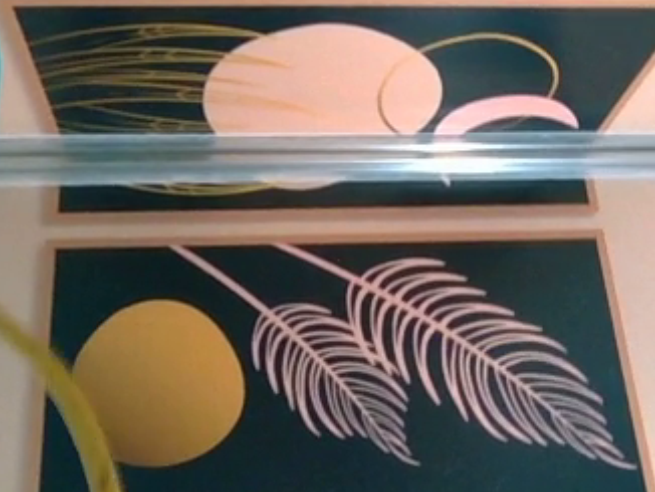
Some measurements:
1. Depth to pixel 173,205, please. (in mm) No need to be exact.
894
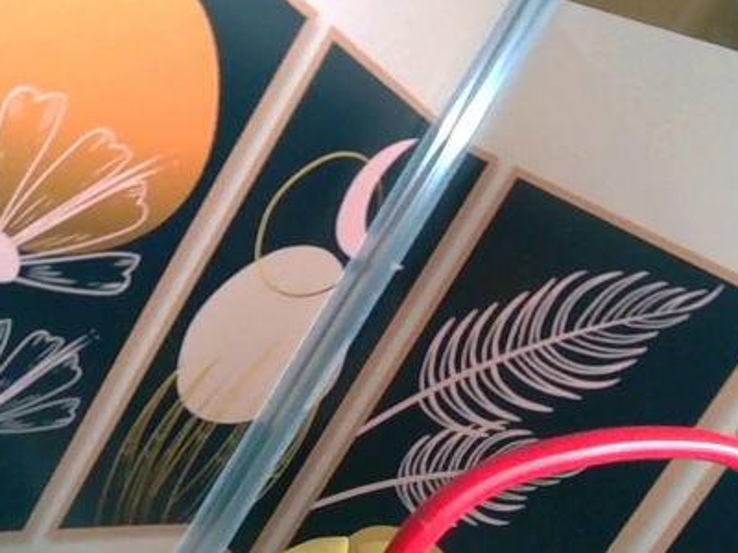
2. Depth to pixel 209,72, please. (in mm) No need to be exact.
648
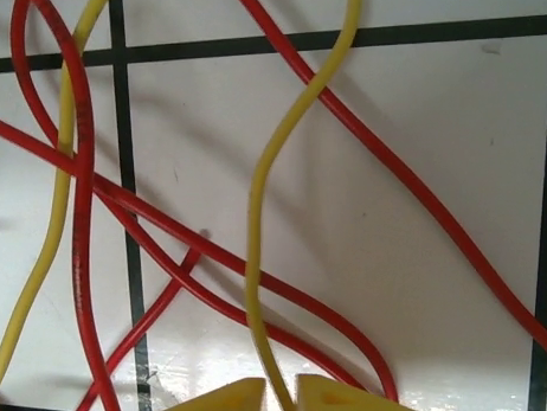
3. Depth to pixel 358,15, please. (in mm) No need to be exact.
105
